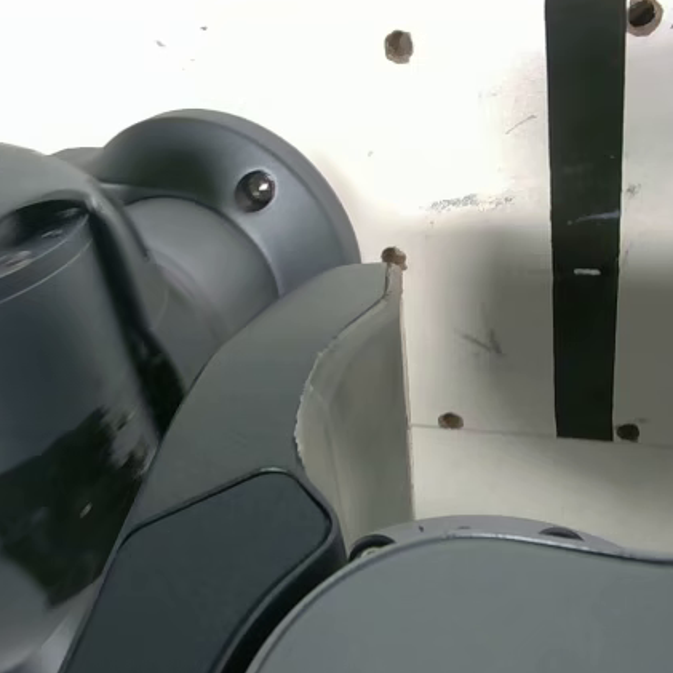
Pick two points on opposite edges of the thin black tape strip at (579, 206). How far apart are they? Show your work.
True size: about 2.0 cm
Opposite edges: (550, 206), (620, 208)
Apparent size = sqrt((620 - 550)^2 + (208 - 206)^2) = 70 px
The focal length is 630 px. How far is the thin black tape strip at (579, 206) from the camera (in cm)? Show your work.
Distance from the camera = focal length * true size / apparent size = 630 * 2.0 / 70 = 18.0 cm
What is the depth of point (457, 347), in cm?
22.4
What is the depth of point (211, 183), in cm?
19.3
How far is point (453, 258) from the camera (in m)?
0.205
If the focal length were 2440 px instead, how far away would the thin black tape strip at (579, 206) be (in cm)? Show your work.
Distance from the camera = focal length * true size / apparent size = 2440 * 2.0 / 70 = 69.7 cm
